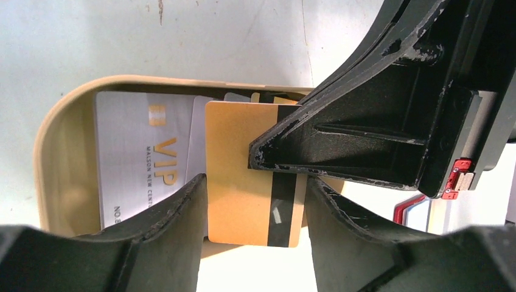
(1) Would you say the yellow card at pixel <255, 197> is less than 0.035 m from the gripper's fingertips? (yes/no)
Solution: Yes.
